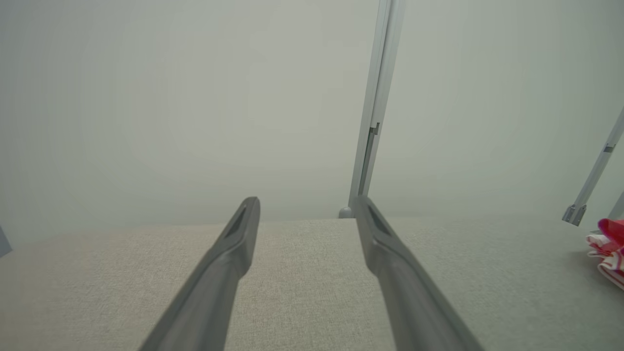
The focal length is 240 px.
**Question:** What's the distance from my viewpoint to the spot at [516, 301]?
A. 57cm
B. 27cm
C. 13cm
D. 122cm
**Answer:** B

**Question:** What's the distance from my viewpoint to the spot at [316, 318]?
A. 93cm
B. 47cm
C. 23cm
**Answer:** C

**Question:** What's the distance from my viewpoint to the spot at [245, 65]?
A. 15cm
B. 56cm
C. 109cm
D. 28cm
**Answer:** B

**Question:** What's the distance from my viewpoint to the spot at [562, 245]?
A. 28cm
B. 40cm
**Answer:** B

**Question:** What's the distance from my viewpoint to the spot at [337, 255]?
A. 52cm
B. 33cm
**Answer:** B

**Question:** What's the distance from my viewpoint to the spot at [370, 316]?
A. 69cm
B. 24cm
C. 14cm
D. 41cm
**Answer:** B

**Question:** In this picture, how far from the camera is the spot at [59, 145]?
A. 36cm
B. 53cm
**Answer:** B

